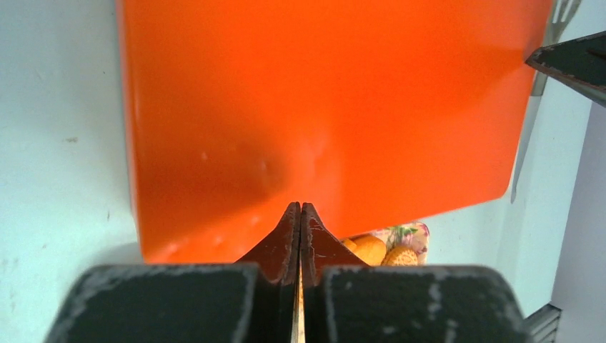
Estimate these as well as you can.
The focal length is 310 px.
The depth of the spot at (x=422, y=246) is 32.6cm.
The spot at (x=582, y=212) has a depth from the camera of 62.1cm.
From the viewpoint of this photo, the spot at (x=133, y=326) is 3.0cm away.
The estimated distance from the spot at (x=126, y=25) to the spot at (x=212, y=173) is 7.1cm.
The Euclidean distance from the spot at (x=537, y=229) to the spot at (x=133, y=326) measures 64.9cm.
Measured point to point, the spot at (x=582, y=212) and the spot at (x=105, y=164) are 81.9cm apart.
